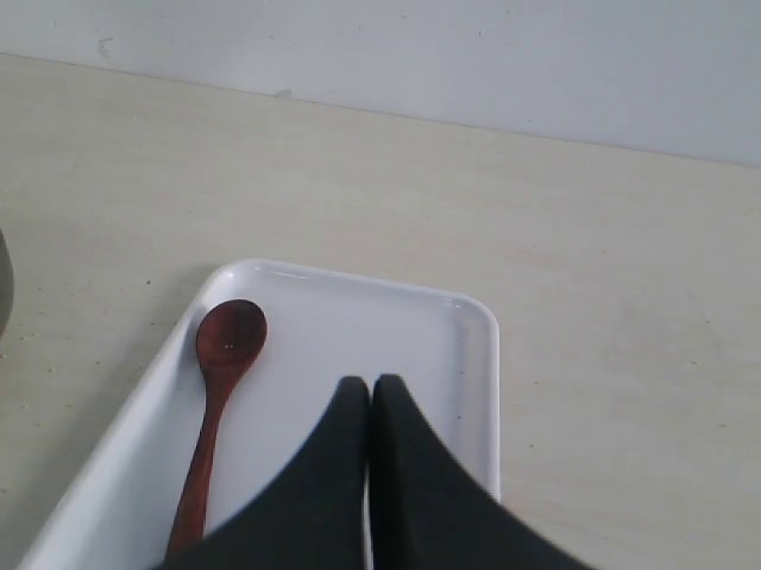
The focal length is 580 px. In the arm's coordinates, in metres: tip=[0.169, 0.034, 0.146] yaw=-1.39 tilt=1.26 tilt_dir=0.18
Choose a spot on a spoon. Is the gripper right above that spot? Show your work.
Spoon: at (212, 416)
Going straight down, the gripper lands: below the image
Gap right in the image ≈ -0.082 m
Gap up in the image ≈ 0.131 m
Image right, in the arm's axes = (cos(yaw), sin(yaw)) = (cos(-1.39), sin(-1.39)) = (0.180, -0.984)
Image up, in the arm's axes = (-sin(yaw), cos(yaw)) = (0.984, 0.180)
Move = gap right · image right + gap up · image up = -0.082 · (0.180, -0.984) + 0.131 · (0.984, 0.180) = (0.114, 0.104) m
New position = tip + move = (0.169, 0.034) + (0.114, 0.104) = (0.283, 0.138) m
Length of the move = √(0.114² + 0.104²) = 0.154 m
Lined up (within 0.02 m)? 0.154 ≥ 0.02, so no
